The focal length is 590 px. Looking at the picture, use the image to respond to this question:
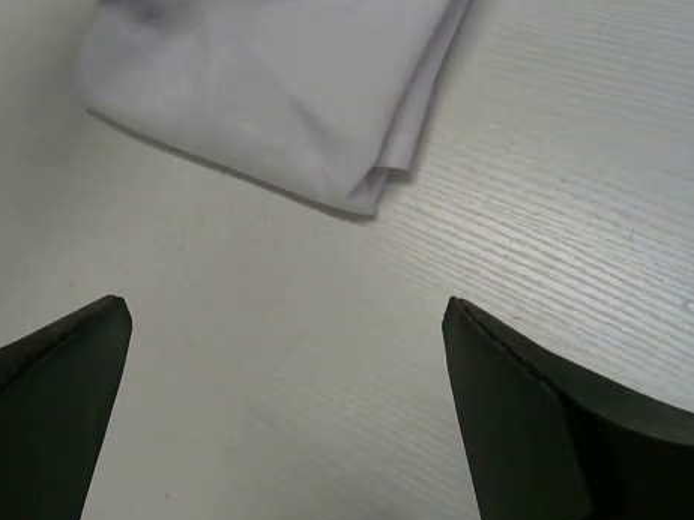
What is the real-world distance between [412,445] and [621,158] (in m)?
0.16

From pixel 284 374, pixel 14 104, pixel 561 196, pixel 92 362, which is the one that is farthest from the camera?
pixel 14 104

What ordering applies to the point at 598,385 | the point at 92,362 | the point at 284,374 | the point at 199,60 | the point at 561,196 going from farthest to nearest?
1. the point at 199,60
2. the point at 284,374
3. the point at 561,196
4. the point at 92,362
5. the point at 598,385

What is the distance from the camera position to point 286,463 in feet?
0.96

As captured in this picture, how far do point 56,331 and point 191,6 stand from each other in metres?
0.29

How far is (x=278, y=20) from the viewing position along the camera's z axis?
0.31m

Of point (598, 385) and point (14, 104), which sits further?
point (14, 104)

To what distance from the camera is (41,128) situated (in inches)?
15.73

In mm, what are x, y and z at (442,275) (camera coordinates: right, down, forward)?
(46, 8, 289)

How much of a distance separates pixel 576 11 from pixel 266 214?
189 mm

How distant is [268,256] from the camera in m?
0.32

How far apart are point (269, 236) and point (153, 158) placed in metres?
0.10

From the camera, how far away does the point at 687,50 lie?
0.901ft

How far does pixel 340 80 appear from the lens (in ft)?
0.95

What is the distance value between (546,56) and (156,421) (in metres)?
0.28

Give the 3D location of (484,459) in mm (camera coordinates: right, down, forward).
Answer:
(28, 40, 121)

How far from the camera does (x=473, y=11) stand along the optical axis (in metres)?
0.31

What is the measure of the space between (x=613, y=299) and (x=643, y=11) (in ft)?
0.46

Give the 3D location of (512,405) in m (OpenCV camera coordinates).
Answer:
(0.029, 0.025, 0.104)

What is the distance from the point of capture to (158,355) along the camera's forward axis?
33.1cm

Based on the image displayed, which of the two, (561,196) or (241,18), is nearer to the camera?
(561,196)

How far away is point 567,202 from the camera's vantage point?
0.911 ft
